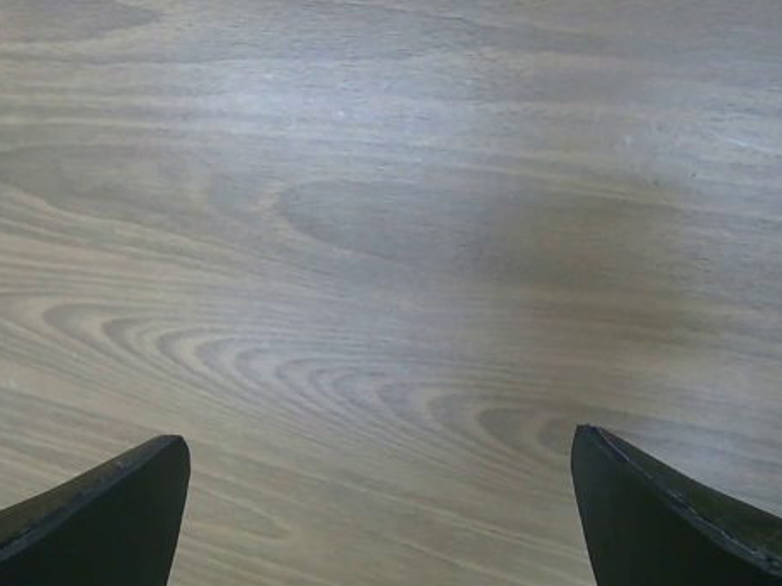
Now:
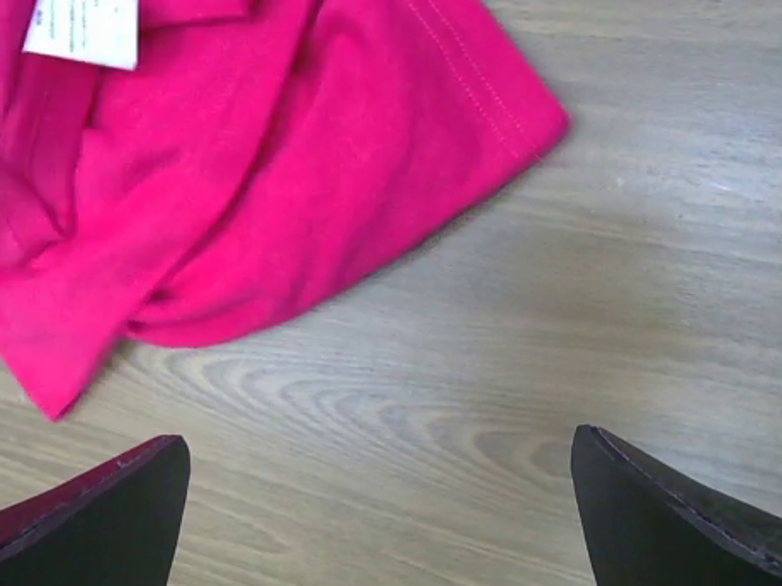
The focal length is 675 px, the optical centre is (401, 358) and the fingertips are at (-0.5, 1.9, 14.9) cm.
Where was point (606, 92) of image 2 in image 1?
[612, 43]
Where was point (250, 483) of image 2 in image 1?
[248, 466]
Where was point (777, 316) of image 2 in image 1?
out of view
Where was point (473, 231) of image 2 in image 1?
[472, 198]
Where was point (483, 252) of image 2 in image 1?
[483, 219]
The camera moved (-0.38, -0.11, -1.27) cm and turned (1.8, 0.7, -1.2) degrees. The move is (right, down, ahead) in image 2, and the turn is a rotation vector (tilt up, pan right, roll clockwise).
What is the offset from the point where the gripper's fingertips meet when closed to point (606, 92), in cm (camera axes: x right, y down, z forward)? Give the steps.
Match in image 1: (612, 43)
Lens distortion: small
With the camera's turn undone = (612, 43) rotated by (-1.8, -0.7, 1.2) degrees = (606, 74)
Shift in y = 74 - 92 = -18 px
Pixels from centre = 74 - 358 = -284 px
Depth = (focal length * move down - pixels from centre * move ahead) / shift = (675 * (-0.11) - (-284) * (-1.27)) / (-18) = (-74.25 - 360.68) / (-18) = -434.93 / (-18) = 24.2 cm
Right of the camera = (x - centre x) * depth / focal length = (606 - 401) * 24.2 / 675 = 7.3 cm
Down from the camera = (y - centre y) * depth / focal length = (92 - 358) * 24.2 / 675 = -9.5 cm
From the fingertips = (right, down, depth) - fingertips = (7.3, -9.5, 24.2) - (-0.5, 1.9, 14.9) = (7.8, -11.4, 9.3) cm
If I closed now, would that point be between the fingertips? no
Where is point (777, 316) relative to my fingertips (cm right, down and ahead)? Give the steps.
Match in image 1: out of view, so can't triangulate
Depth ≈ 23.0 cm
Right of the camera ≈ 13.0 cm
Down from the camera ≈ -1.4 cm
From the fingertips = (right, down, depth) - fingertips = (13.0, -1.4, 23.0) - (-0.5, 1.9, 14.9) = (13.5, -3.3, 8.1) cm
If I closed now, would that point be between the fingertips? no
